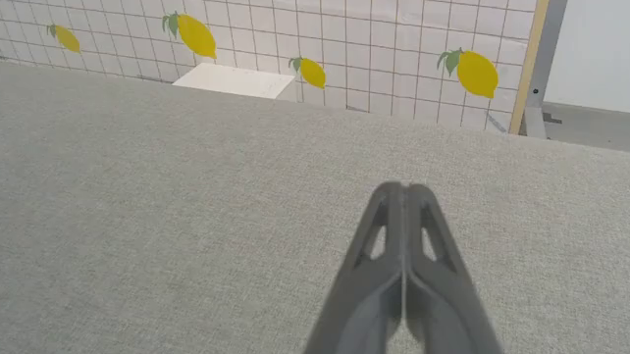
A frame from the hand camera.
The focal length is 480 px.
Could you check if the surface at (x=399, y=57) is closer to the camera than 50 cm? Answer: no
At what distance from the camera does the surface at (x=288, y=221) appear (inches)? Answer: about 13.1 in
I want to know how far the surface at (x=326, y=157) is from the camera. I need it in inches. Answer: about 15.5 in
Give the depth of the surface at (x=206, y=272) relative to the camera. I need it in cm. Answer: about 29.9 cm
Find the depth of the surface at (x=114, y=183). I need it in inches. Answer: about 14.7 in
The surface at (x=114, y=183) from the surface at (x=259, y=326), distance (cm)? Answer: about 17.3 cm
